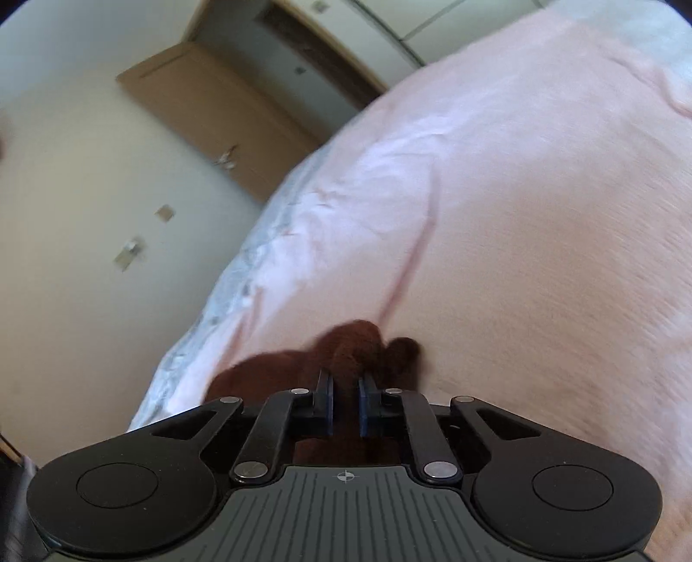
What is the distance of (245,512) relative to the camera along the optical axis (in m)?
0.046

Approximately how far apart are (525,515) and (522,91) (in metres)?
0.588

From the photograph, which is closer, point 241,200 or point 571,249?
point 571,249

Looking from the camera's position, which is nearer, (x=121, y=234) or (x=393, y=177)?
(x=393, y=177)

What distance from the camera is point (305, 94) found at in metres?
2.776

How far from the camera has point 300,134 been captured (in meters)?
2.387

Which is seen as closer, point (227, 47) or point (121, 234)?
point (121, 234)

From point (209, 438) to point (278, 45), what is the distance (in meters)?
3.467

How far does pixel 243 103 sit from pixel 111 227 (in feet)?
4.437

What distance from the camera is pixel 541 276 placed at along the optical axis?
0.690 ft

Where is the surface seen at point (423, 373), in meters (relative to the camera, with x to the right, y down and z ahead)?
(0.057, 0.059, 0.238)

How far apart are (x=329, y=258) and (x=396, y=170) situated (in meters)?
0.220

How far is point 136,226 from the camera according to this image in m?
1.563

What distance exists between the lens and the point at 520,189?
28.8 centimetres

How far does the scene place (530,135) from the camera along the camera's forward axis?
12.73 inches

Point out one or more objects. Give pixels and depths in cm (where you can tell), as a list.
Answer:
- bed [540, 259]: 22.2 cm
- door [216, 121]: 188.8 cm
- garment [355, 341]

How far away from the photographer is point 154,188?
166.6cm

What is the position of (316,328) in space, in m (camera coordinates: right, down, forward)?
(-0.042, 0.042, 0.417)
